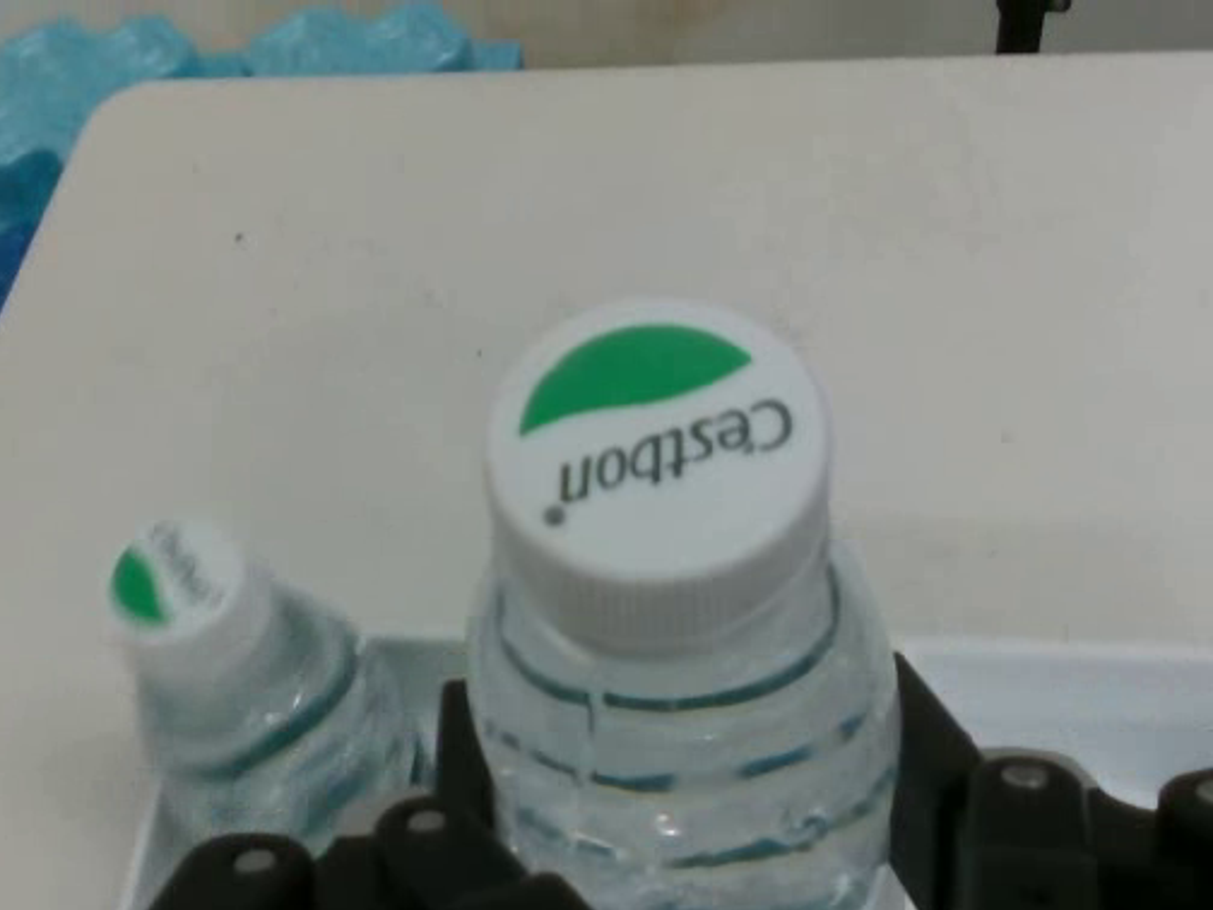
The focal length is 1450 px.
Tell me if the white-and-green cap at (188, 595) would slide into a 5.2 cm opening without touching the sides.
Answer: Yes
What distance is the tray at (1120, 708) from the camera at? Report lengths in centimeters.
Answer: 38.0 cm
How far is the white-and-green cap at (188, 595) from where the picture was taken? Report lengths in centimeters.
Answer: 28.8 cm
